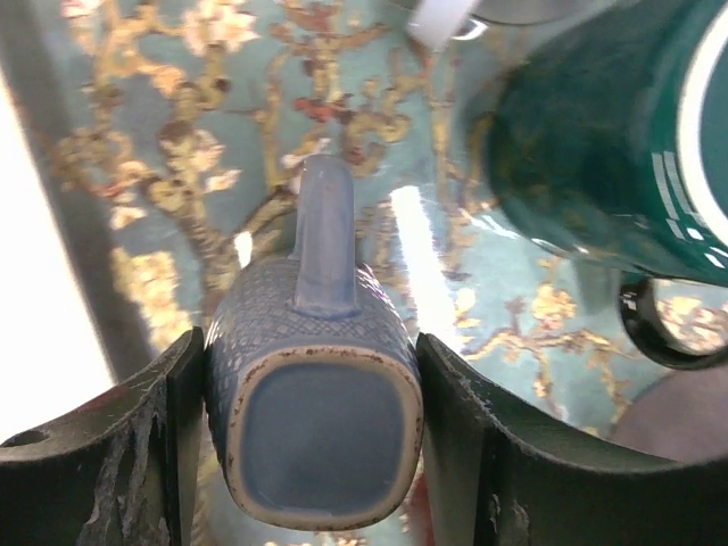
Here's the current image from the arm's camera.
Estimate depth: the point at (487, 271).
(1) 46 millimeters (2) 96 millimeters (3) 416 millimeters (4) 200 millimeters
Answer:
4
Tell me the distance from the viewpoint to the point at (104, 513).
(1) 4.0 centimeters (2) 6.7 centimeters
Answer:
2
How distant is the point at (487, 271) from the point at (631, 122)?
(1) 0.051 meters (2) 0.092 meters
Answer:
2
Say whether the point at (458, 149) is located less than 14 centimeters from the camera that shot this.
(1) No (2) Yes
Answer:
1
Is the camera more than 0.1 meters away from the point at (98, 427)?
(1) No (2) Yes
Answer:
1
